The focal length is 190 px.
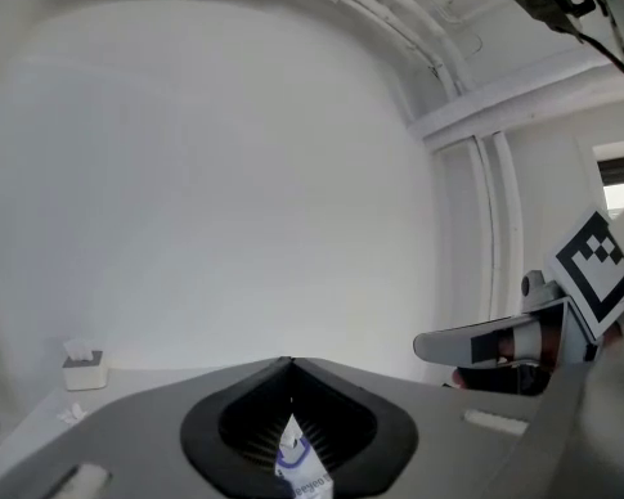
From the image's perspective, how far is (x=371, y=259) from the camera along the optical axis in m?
0.879

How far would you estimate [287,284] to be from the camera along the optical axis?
663 mm

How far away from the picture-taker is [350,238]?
82.5 cm

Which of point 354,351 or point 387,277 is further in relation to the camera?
point 387,277

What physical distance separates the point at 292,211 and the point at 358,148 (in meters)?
0.514

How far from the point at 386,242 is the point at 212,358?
2.923ft

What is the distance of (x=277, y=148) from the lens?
2.259ft

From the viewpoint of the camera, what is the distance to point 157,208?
470mm

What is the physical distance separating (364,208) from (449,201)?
100.7 cm

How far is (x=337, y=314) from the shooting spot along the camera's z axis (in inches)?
30.06

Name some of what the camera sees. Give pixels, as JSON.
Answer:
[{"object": "pack", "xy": [306, 479]}]

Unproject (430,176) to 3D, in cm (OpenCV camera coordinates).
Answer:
(84.1, -51.8, 126.8)

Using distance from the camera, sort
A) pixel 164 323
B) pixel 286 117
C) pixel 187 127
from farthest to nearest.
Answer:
pixel 286 117, pixel 187 127, pixel 164 323

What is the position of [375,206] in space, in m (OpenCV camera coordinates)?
(0.303, -0.208, 0.922)

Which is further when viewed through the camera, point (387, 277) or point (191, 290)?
point (387, 277)

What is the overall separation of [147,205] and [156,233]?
94 mm

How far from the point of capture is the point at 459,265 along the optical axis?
1302 mm

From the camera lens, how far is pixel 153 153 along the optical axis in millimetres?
468
